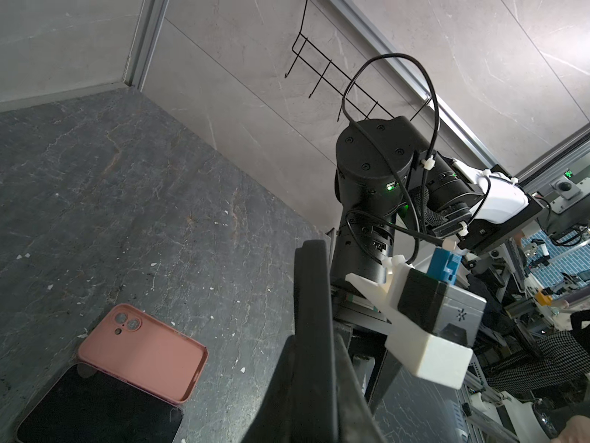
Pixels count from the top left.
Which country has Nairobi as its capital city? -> Kenya
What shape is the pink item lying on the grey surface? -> Rectangle with rounded corners
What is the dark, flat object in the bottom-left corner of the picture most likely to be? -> A black phone
Distance of the black phone at x=99, y=406 from the lens? [centimetres] -> It's roughly 31.9 cm from the lens.
distance camera pixel x=42, y=354
[centimetres] -> About 31.8 cm from the camera.
How far does the empty pink case at x=145, y=353 lie from the point of view of this shot? [centimetres] -> The camera is 37.2 cm from the empty pink case at x=145, y=353.
please estimate depth for pixel x=322, y=344
[centimetres] -> Its depth is about 7.5 cm.
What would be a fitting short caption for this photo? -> Robot arm beside a grey worktop
